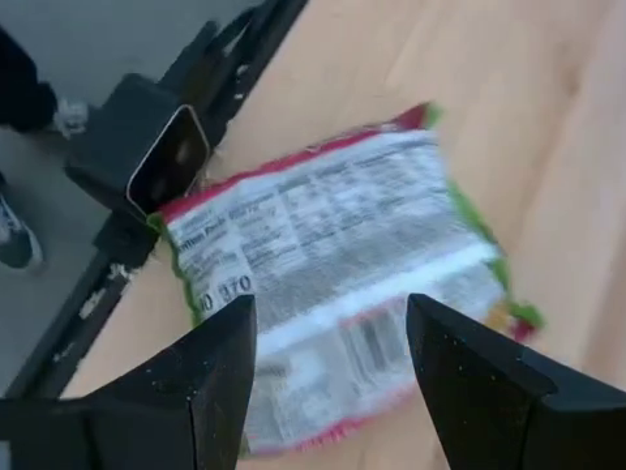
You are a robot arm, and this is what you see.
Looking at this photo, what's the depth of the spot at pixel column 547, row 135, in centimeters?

22.1 centimeters

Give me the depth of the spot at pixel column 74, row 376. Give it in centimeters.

16.9 centimeters

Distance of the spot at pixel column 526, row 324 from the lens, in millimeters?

174 millimeters

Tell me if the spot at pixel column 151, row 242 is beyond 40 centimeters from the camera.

no

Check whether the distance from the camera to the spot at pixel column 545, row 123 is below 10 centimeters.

no

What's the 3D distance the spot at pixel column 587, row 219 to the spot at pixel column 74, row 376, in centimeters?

24.6 centimeters

